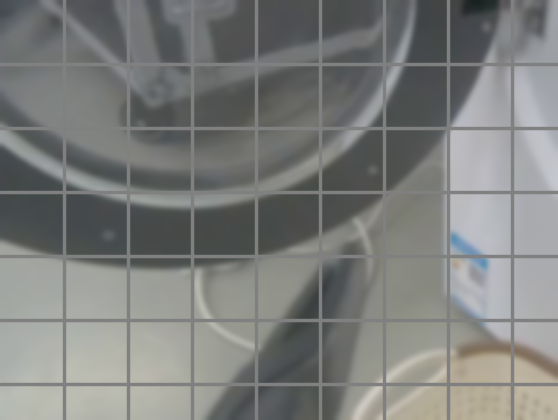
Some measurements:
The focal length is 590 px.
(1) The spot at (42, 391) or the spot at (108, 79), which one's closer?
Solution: spot at (108, 79)
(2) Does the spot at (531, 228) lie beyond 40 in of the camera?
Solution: Nope
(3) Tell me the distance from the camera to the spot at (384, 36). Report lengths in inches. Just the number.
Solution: 14.9
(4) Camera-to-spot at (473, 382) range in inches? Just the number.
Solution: 21.0
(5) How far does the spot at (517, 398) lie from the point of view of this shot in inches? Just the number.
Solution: 20.7
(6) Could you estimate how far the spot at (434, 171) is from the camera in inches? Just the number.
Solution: 42.2
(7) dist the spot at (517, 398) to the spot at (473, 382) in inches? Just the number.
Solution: 1.9
